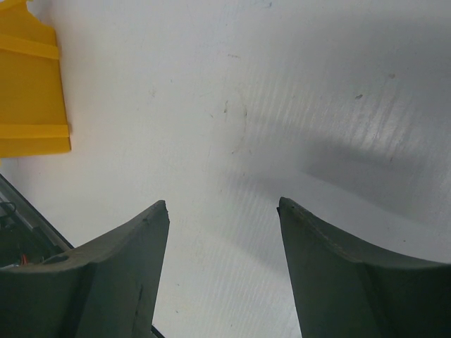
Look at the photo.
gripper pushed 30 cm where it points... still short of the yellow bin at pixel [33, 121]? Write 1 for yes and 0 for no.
0
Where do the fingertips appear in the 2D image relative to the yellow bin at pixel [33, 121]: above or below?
below
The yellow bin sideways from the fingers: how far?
20.8 cm left
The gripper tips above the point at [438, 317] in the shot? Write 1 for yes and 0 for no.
1
